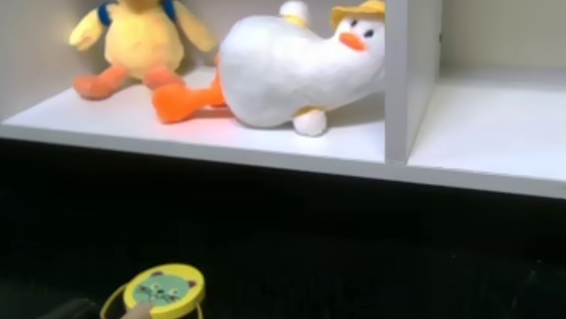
<question>Scanning the photo bottom row first and moving up, which gets encountered earlier, the white duck plush near 291,76 or the yellow duck plush near 141,18?</question>
<answer>the white duck plush</answer>
<question>If the yellow duck plush near 141,18 and the white duck plush near 291,76 were packed in a box in reverse order from how the photo shows them, which side would the yellow duck plush near 141,18 be on, right or left?</question>
<answer>right</answer>
<question>Scanning the image column by column from left to right, which do you reach first, the yellow duck plush near 141,18 or the white duck plush near 291,76?</question>
<answer>the yellow duck plush</answer>
<question>Trimming the image from the bottom edge upward, which of the yellow duck plush near 141,18 or the white duck plush near 291,76 stays visible longer?</question>
<answer>the yellow duck plush</answer>
